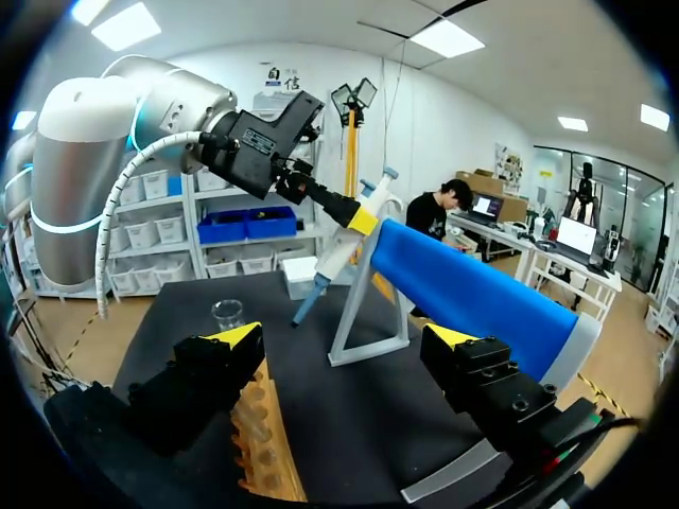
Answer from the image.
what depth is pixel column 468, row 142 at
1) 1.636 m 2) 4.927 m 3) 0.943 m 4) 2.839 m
4)
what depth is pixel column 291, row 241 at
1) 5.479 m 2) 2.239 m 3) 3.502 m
2)
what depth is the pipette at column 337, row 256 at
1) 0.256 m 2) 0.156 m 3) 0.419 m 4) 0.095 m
1)
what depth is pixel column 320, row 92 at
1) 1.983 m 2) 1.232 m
1)
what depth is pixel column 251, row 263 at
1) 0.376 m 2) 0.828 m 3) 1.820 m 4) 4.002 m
3)
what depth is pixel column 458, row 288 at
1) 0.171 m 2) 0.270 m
1)
